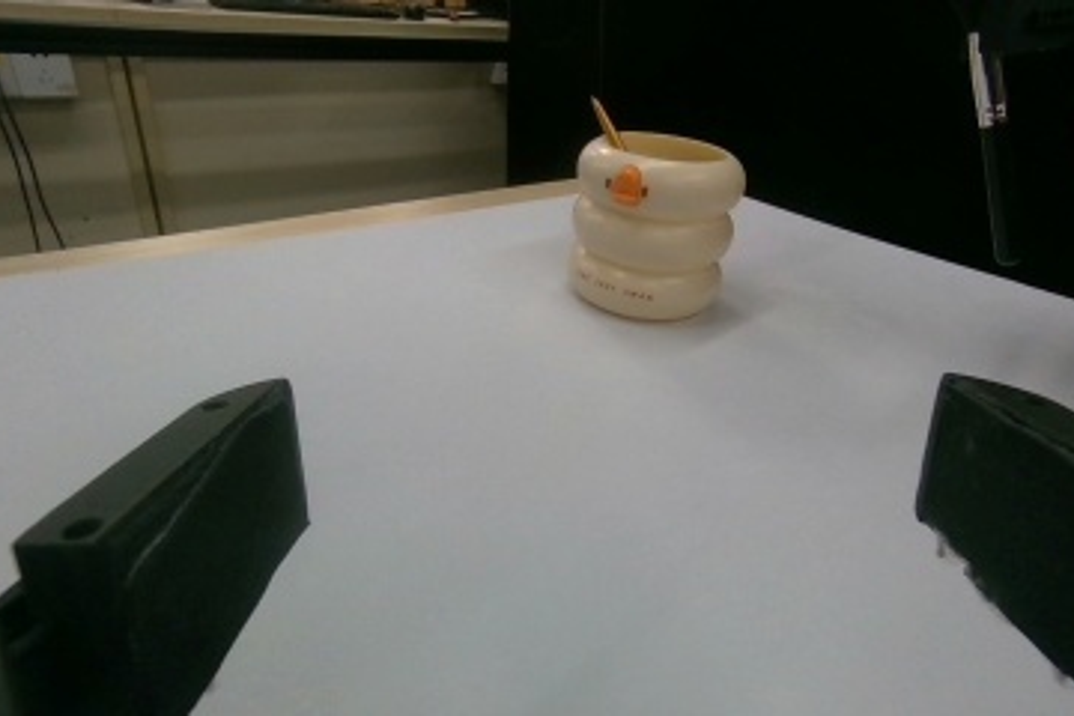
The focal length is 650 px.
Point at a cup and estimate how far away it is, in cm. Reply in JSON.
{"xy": [663, 186], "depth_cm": 35.8}
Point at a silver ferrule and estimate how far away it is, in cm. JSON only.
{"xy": [985, 67], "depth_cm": 30.2}
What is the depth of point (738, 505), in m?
0.266
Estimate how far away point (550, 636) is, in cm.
20.4
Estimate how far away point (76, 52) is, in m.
0.908
